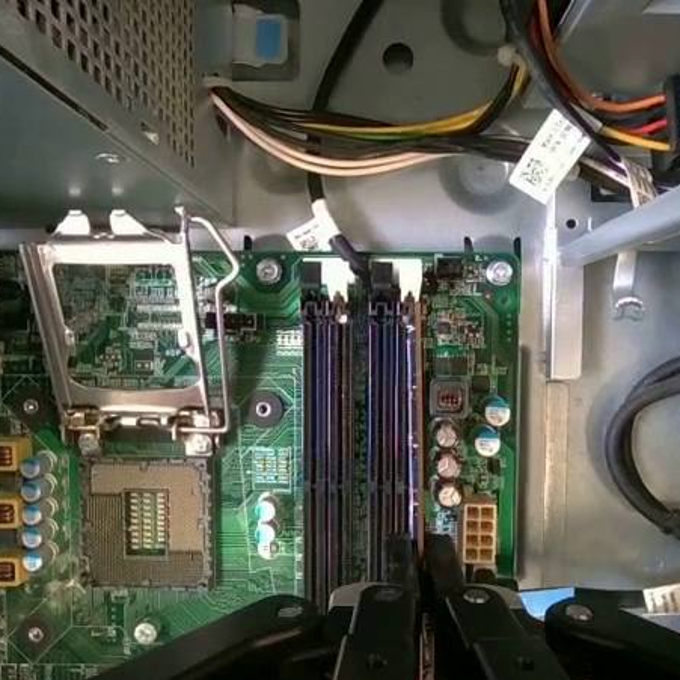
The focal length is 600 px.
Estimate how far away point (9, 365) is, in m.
0.189
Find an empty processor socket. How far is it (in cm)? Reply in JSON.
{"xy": [147, 520], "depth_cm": 19.1}
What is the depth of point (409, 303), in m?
0.175
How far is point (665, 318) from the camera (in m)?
0.201
